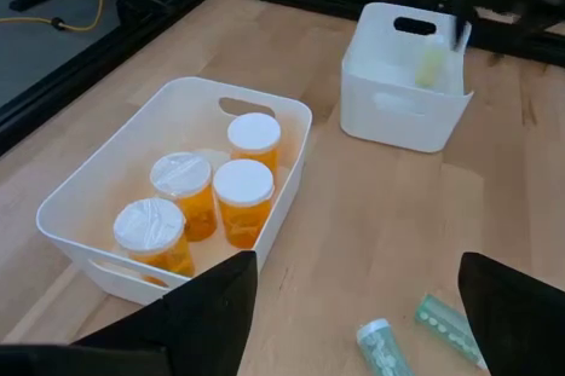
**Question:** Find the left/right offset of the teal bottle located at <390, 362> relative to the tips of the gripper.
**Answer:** right: 3.8 cm

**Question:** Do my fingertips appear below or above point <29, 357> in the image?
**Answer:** above

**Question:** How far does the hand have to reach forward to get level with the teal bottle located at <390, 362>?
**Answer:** 12.8 cm

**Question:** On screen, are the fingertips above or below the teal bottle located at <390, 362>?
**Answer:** above

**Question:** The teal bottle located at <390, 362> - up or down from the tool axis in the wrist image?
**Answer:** down

